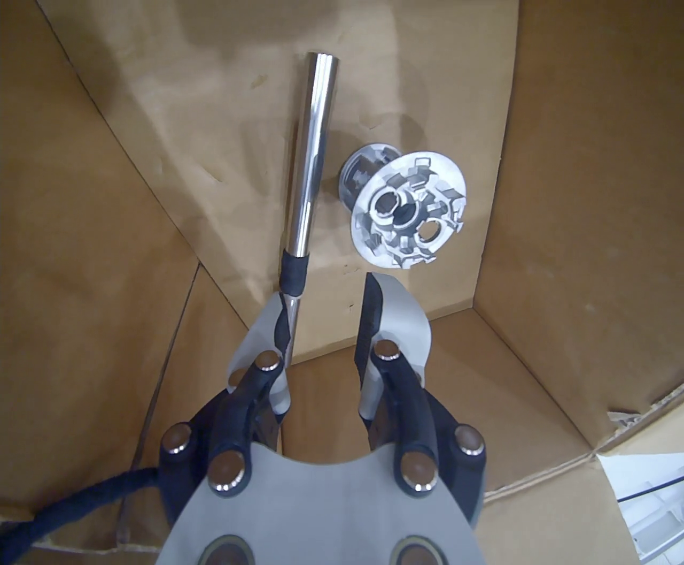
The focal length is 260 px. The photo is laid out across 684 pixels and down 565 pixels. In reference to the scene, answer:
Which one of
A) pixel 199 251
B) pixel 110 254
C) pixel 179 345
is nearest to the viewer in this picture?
pixel 110 254

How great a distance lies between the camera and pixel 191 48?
0.345 feet

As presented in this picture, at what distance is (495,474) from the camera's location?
0.566 feet

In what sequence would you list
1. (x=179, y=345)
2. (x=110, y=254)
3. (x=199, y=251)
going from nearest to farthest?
(x=110, y=254) < (x=179, y=345) < (x=199, y=251)

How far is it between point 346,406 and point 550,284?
0.182m

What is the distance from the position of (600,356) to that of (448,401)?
0.359 feet

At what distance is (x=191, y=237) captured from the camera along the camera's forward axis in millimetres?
161

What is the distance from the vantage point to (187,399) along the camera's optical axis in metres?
0.123

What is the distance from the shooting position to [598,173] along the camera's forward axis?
0.360 feet

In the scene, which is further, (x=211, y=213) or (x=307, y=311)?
(x=307, y=311)

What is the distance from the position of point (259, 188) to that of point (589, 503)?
29.8 cm

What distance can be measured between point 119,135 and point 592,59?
21.8 centimetres

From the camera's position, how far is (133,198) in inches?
4.89

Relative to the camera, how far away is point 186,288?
0.489 feet

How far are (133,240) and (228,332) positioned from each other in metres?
0.088

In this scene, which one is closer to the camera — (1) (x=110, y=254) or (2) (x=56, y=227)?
(2) (x=56, y=227)

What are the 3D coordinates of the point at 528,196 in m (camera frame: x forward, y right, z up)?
(0.155, 0.122, 0.057)

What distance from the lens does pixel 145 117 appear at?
0.117 m

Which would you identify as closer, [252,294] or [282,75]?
[282,75]

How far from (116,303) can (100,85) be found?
0.332 feet

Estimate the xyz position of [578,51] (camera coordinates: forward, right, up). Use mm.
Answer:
(95, 106, 102)

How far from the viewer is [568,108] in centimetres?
11.2

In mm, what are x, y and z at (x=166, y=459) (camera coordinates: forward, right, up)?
(65, -43, -45)
